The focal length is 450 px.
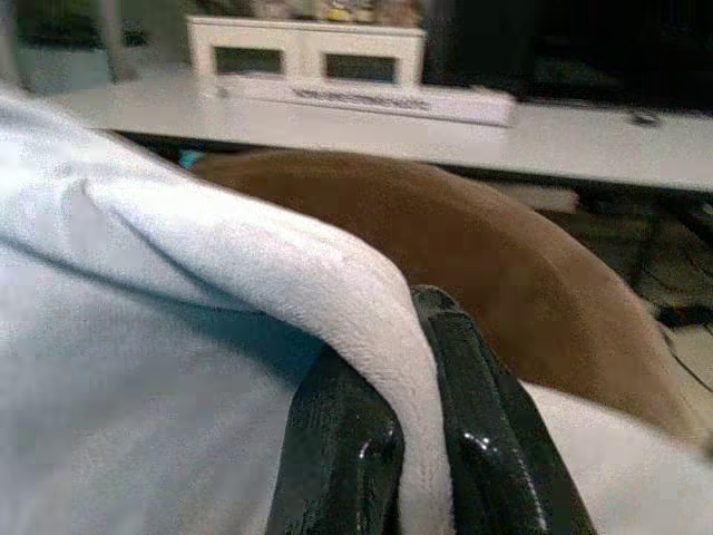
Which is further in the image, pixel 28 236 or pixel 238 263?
pixel 28 236

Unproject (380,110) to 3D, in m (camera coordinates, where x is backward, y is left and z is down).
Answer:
(-1.045, -0.061, -0.355)

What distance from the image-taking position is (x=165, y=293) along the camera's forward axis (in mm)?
84

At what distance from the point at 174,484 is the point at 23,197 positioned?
63 millimetres

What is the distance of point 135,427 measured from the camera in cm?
8.5

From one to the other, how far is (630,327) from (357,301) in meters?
0.450

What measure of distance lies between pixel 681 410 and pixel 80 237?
0.448 meters

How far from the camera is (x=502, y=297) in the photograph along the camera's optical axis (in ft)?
1.622

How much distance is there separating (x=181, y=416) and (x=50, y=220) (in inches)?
1.77

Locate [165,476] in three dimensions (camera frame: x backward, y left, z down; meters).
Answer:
(-0.083, 0.035, 0.039)

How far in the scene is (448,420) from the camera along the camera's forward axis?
60 millimetres

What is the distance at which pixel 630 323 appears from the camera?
16.84 inches

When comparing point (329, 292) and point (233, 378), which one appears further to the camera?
point (233, 378)

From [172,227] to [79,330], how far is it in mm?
32

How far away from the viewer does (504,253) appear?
0.519 m

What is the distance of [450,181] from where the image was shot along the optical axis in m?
0.618

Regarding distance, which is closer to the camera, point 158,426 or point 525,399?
point 525,399

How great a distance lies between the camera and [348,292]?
0.064 metres

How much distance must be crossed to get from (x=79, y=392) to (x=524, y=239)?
1.664ft

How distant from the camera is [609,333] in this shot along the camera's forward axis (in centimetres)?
41.9

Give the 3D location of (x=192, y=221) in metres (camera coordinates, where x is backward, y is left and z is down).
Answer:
(-0.072, 0.026, -0.007)
